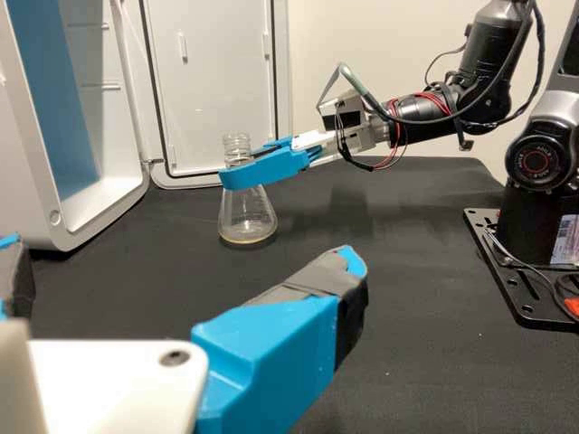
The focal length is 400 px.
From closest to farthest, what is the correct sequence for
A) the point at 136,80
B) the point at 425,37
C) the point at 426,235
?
1. the point at 426,235
2. the point at 136,80
3. the point at 425,37

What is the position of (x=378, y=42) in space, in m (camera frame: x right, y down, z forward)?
(0.184, -0.356, 0.826)

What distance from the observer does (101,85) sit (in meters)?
0.65

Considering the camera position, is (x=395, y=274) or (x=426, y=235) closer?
(x=395, y=274)

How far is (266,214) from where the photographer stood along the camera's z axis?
548mm

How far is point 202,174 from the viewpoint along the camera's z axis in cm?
75.7

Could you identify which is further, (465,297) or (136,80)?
(136,80)

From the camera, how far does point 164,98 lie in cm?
69.5

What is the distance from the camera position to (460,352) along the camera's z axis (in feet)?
1.16

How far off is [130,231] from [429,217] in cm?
44.1

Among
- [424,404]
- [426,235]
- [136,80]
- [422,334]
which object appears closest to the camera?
[424,404]

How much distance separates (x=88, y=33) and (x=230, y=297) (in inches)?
18.72

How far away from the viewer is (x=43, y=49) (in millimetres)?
592

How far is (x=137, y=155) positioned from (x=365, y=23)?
0.51 meters

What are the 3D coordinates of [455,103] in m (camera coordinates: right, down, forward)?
(0.202, -0.138, 0.493)

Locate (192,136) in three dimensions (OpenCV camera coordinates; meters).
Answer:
(-0.173, -0.148, 0.734)

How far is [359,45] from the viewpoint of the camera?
0.83 m

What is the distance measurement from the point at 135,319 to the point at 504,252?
0.40m

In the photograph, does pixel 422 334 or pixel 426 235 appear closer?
pixel 422 334

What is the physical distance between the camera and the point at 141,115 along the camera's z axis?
2.265ft

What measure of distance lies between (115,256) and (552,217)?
0.51 metres

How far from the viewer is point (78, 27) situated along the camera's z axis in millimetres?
617

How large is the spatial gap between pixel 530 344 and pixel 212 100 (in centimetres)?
59.4
